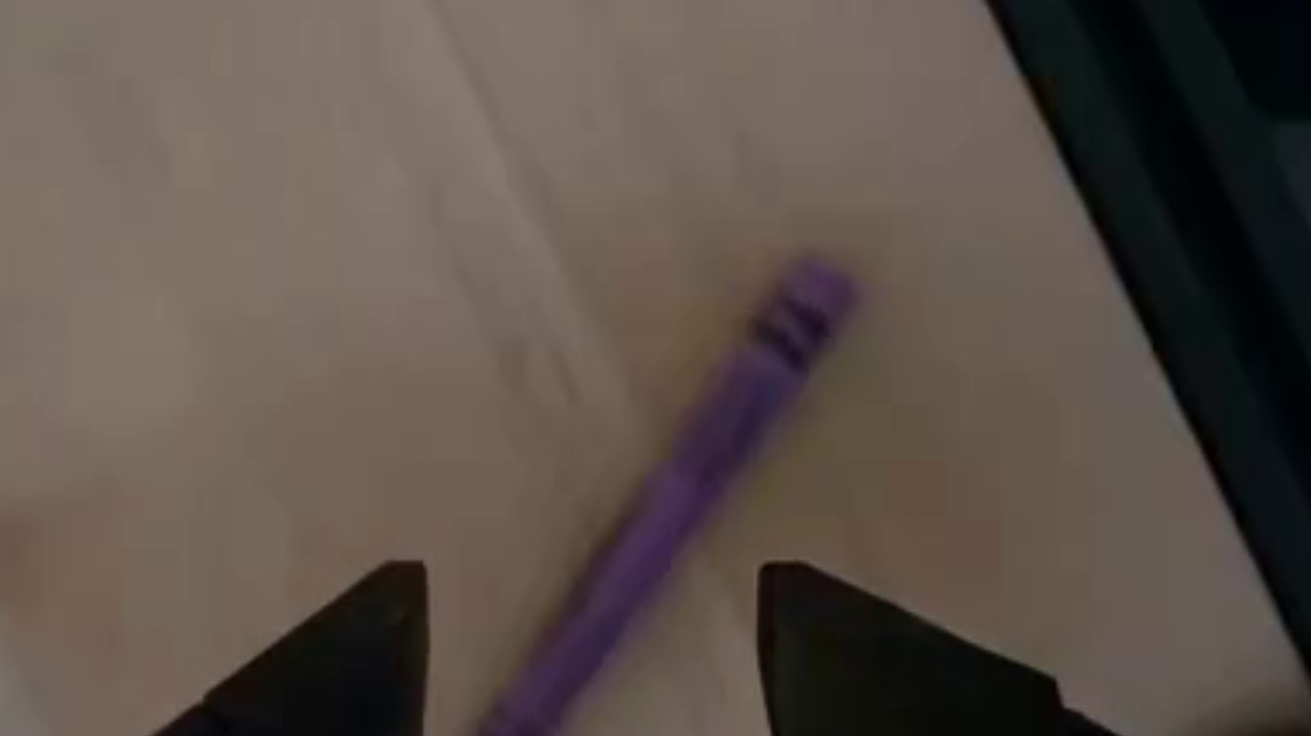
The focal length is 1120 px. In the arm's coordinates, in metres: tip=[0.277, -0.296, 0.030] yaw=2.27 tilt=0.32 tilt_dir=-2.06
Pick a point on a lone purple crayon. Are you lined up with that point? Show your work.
Lone purple crayon: at (655, 531)
Where the gripper would land: (627, 571)
Offset right in the picture ≈ 0.003 m
Offset up in the picture ≈ 0.005 m
Picture right, in the arm's axes = (cos(yaw), sin(yaw)) = (cos(2.27), sin(2.27)) = (-0.644, 0.765)
Picture up, in the arm's axes = (-sin(yaw), cos(yaw)) = (-0.765, -0.644)
Move = offset right × picture right + offset up × picture up = 0.003 × (-0.644, 0.765) + 0.005 × (-0.765, -0.644) = (-0.006, -0.001) m
Target = tip + move = (0.277, -0.296) + (-0.006, -0.001) = (0.271, -0.297) m
Length of the move = √((-0.006)² + (-0.001)²) = 0.006 m
Lined up (within 0.02 m)? 0.006 < 0.02, so yes
